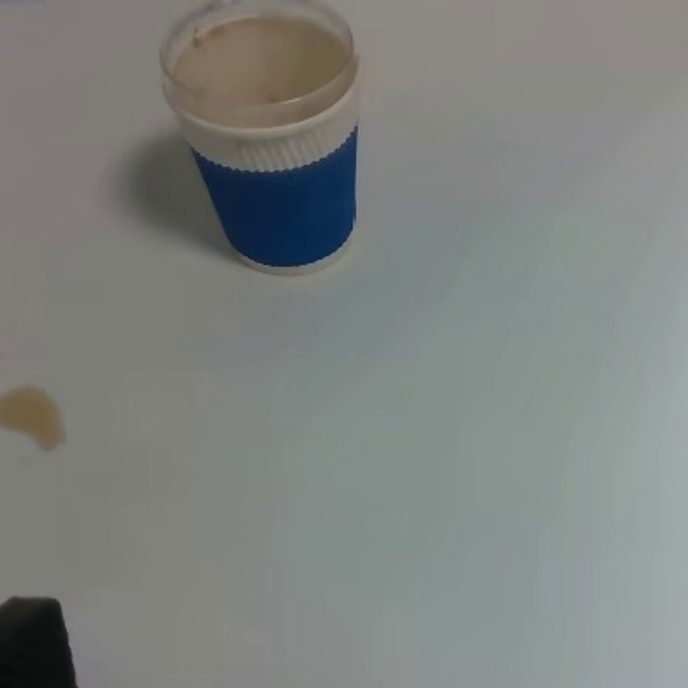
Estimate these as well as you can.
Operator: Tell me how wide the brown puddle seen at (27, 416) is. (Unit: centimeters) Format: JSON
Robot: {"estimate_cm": 1.8}
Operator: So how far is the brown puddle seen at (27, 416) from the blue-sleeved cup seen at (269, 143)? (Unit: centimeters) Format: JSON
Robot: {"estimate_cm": 14.0}
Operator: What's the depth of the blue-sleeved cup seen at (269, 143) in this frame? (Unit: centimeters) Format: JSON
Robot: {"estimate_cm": 39.7}
